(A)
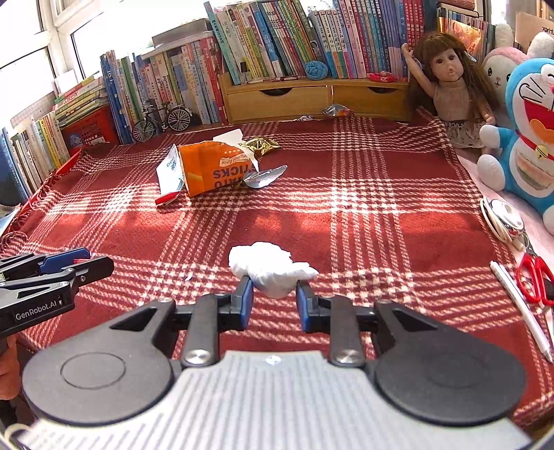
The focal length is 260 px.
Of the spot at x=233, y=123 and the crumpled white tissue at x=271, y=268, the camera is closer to the crumpled white tissue at x=271, y=268.
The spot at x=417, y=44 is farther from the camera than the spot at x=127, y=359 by 31.2 cm.
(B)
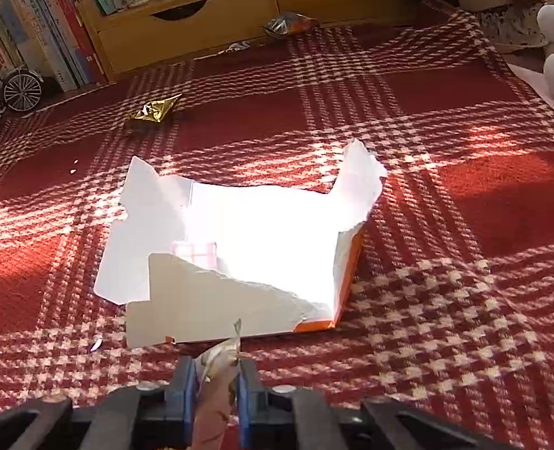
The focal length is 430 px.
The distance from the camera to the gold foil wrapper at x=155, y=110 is 40.1 cm.
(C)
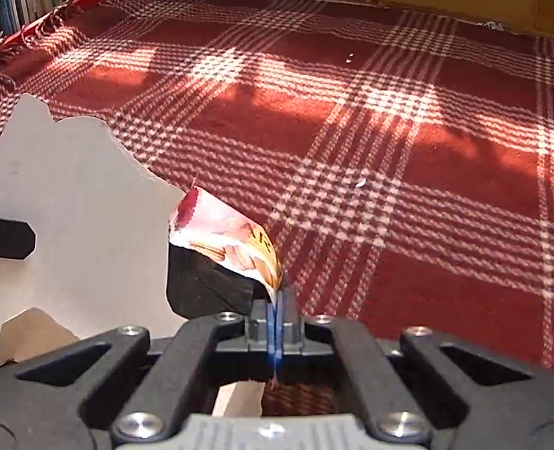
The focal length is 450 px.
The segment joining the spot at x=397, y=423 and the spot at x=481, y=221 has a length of 29.2 cm.
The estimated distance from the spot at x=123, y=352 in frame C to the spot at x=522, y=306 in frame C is 26.4 cm.
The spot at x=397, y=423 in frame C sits 5.8 cm from the camera.
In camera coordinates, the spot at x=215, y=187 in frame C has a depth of 35.7 cm.
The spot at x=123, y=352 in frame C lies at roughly 7.9 cm from the camera.
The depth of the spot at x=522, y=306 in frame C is 26.1 cm.
